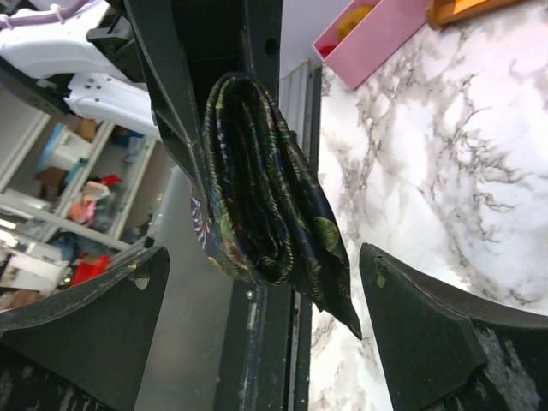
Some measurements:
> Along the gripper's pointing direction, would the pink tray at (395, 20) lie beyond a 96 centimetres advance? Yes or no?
no
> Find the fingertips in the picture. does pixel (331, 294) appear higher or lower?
lower
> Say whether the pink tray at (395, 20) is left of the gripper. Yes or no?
no
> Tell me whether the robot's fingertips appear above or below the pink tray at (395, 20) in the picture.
below
